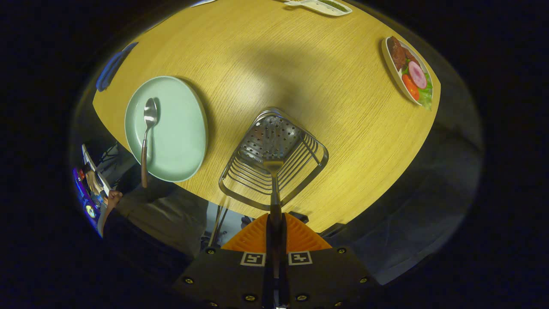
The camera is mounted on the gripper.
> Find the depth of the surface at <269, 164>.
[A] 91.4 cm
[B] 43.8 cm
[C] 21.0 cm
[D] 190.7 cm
C
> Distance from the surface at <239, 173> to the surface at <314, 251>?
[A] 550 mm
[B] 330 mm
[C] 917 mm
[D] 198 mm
D
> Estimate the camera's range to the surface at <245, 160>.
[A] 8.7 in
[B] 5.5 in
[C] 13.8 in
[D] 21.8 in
A
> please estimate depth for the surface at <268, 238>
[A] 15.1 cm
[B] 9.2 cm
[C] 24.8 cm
B
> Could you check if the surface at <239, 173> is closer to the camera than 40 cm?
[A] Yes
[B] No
A
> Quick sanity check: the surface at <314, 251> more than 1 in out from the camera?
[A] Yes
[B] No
A
